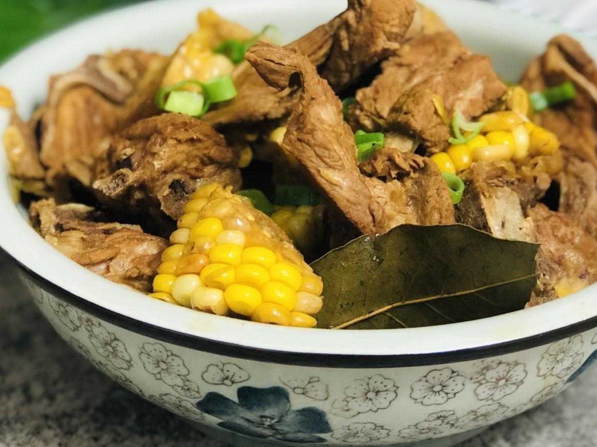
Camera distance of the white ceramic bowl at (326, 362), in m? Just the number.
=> 0.396
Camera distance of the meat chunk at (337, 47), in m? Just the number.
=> 0.479
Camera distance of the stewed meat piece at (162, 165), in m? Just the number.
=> 0.458
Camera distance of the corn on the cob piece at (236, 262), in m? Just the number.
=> 0.419
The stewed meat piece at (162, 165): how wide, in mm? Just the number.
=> 31
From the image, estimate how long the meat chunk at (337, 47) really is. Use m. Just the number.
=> 0.073
